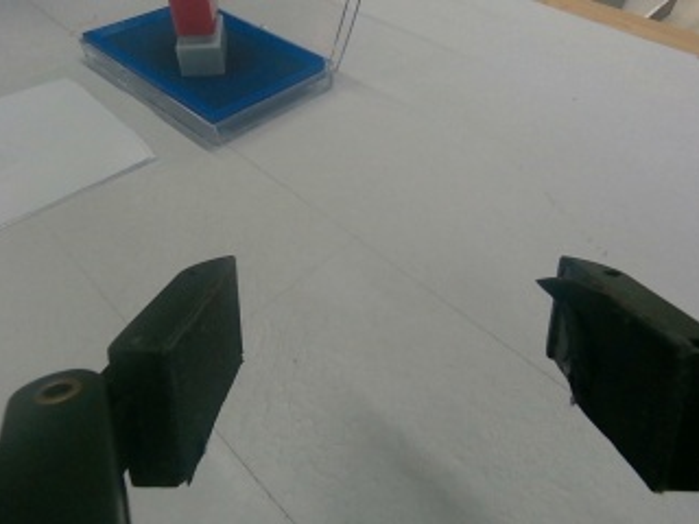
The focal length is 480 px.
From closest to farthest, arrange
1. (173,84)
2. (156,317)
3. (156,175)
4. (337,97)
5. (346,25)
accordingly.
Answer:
(156,317)
(156,175)
(173,84)
(337,97)
(346,25)

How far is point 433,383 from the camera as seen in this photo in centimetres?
16.4

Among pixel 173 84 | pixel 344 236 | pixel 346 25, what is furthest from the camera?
pixel 346 25

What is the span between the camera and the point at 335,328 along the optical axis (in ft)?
0.58

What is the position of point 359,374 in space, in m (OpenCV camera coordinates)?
(0.003, 0.039, 0.165)

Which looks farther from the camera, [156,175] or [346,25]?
[346,25]

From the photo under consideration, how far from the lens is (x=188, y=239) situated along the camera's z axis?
7.99 inches

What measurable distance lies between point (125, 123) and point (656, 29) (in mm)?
424

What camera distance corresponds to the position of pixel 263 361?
16.7cm

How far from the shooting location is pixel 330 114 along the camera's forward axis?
0.27m

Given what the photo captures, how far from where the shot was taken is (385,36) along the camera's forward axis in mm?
335

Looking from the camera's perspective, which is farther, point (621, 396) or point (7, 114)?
point (7, 114)

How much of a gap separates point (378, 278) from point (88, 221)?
12.9 cm

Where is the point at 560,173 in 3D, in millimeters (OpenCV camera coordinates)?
(107, -45, 240)

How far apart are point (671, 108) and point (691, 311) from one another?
161mm

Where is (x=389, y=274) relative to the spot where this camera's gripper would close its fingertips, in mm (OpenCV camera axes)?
(7, -1, 82)

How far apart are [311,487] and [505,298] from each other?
4.03 inches

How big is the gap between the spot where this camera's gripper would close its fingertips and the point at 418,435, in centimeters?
6.4

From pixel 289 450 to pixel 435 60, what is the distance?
0.27 meters

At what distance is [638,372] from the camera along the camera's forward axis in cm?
7.4

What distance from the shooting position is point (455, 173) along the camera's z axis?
23.7 centimetres

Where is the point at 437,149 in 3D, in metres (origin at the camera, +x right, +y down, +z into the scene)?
(0.047, -0.059, 0.250)

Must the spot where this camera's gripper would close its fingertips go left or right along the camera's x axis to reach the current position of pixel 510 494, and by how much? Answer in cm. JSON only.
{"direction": "right", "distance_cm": 3.8}

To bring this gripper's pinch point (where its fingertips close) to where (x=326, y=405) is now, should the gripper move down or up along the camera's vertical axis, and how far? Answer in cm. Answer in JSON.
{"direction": "down", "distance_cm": 4.1}

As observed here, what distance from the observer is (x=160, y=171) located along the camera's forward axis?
0.23 metres

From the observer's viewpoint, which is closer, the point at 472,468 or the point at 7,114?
the point at 472,468

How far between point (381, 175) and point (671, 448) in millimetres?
182
